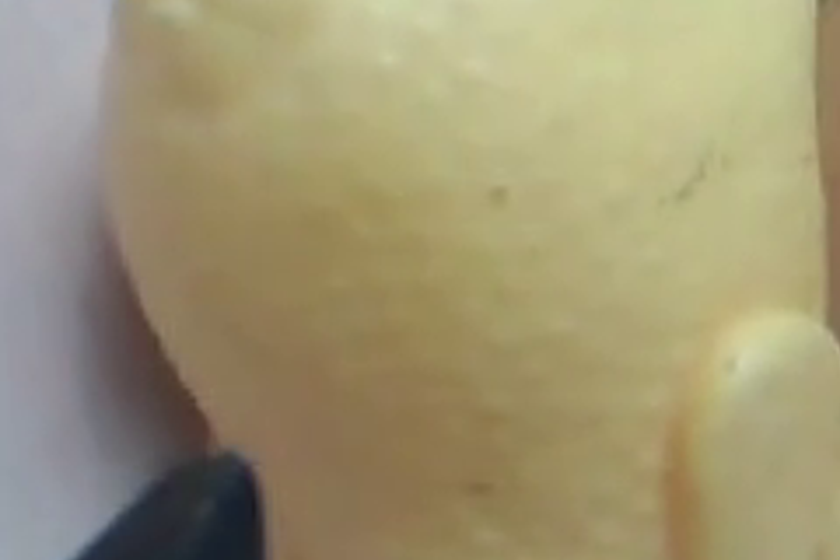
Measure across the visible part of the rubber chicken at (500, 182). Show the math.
Physical size ≈ 7.9 cm
Edge pixels: (113, 218), (814, 154)
Size in the image = √((814 - 113)² + (218 - 154)²) = 704 px
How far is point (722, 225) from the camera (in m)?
0.188
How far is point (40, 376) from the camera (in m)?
0.215
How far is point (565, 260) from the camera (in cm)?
17.7
